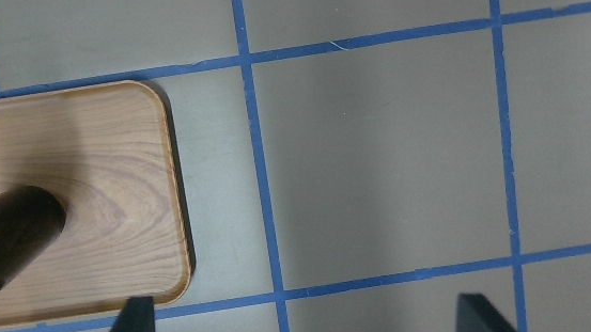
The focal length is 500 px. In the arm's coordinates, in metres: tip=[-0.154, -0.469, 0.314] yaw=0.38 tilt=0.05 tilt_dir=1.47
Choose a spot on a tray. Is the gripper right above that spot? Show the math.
Tray: pixel (93, 144)
Where the gripper would land: (271, 165)
Error right in the picture ≈ -0.172 m
Error up in the picture ≈ 0.026 m
Picture right, in the arm's axes = (cos(yaw), sin(yaw)) = (cos(0.38), sin(0.38)) = (0.929, 0.371)
Picture up, in the arm's axes = (-sin(yaw), cos(yaw)) = (-0.371, 0.929)
Move = error right × picture right + error up × picture up = -0.172 × (0.929, 0.371) + 0.026 × (-0.371, 0.929) = (-0.169, -0.040) m
Goal = tip + move = (-0.154, -0.469) + (-0.169, -0.040) = (-0.323, -0.509) m
Distance to move = √((-0.169)² + (-0.040)²) = 0.174 m
Lined up (within 0.02 m)? 0.174 ≥ 0.02, so no
